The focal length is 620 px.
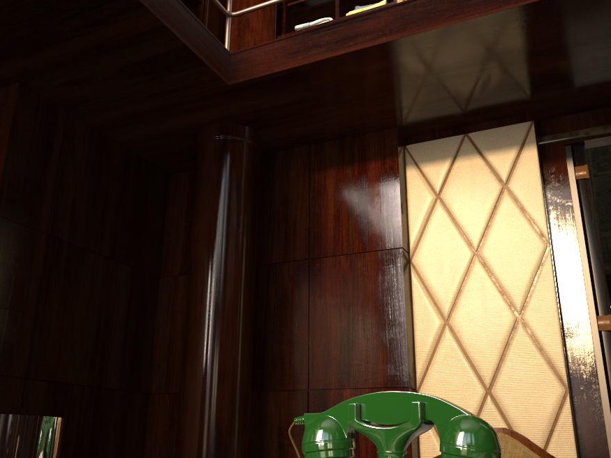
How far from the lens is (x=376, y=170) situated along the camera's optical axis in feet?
9.72

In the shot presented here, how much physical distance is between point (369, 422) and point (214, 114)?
8.06ft

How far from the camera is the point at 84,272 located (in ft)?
9.27

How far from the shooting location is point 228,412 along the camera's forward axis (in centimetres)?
255

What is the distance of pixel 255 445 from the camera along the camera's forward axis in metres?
2.79

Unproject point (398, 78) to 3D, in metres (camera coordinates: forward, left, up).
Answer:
(2.60, -0.39, 0.63)

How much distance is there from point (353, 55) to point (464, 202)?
2.82 ft

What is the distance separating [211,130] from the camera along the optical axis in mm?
2962

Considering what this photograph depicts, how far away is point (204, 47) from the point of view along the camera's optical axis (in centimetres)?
251

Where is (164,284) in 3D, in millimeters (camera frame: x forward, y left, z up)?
(3295, 755, -297)

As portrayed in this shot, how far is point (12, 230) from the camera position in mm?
2490

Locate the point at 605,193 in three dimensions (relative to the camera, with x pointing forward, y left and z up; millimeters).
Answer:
(4000, -1910, 225)

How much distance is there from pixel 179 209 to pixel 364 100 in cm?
125

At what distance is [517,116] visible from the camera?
2.88 metres

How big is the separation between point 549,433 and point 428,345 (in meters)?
0.57

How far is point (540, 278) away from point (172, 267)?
1.84 m

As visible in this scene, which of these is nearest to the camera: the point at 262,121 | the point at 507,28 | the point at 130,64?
the point at 507,28

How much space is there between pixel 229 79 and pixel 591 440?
2070mm

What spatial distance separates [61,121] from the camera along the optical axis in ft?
9.26

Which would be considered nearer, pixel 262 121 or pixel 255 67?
pixel 255 67

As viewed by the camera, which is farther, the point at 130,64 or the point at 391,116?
the point at 391,116

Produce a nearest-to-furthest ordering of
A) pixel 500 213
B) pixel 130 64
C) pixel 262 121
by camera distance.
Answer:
1. pixel 130 64
2. pixel 500 213
3. pixel 262 121

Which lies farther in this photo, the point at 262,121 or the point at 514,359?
the point at 262,121
